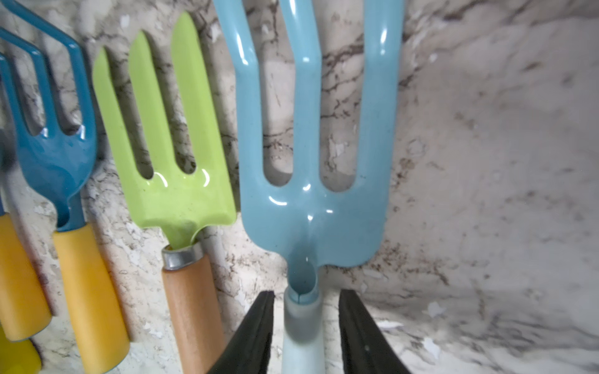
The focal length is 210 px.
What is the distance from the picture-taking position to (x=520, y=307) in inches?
3.24

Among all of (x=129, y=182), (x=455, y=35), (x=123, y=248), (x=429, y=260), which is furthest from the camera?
(x=123, y=248)

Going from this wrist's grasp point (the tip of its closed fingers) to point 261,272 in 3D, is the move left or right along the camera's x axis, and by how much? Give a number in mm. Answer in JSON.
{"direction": "left", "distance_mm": 22}

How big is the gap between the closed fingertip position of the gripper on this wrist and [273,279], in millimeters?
24

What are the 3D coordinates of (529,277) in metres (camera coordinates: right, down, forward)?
(0.086, 0.032, 0.079)

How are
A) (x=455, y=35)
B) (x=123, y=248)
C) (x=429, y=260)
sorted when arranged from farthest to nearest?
(x=123, y=248)
(x=429, y=260)
(x=455, y=35)

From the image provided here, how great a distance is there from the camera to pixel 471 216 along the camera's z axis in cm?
7.9

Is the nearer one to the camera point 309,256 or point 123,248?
point 309,256

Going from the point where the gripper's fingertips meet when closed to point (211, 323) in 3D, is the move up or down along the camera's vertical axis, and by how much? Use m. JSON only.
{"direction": "down", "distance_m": 0.019}

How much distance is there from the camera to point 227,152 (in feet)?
0.33

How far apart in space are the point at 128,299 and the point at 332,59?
0.658 ft

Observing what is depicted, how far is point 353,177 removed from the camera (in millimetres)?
88

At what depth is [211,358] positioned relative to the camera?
0.11 meters

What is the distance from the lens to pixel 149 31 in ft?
0.32

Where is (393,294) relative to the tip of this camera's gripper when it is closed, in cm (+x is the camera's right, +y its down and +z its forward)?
(4.2, -0.4, 0.1)

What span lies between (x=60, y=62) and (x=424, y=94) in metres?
0.18

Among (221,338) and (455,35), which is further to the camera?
(221,338)

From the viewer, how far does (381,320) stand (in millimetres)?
101

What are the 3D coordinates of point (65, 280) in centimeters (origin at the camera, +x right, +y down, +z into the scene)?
(-14.9, 5.6, 13.3)

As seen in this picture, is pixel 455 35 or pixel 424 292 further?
pixel 424 292

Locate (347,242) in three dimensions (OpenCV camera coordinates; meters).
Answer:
(0.019, 0.022, 0.085)

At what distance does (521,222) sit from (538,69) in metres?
0.05

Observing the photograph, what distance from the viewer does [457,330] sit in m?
0.09

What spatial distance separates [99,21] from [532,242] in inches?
8.15

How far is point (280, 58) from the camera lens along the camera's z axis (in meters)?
0.08

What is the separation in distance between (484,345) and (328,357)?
7.3cm
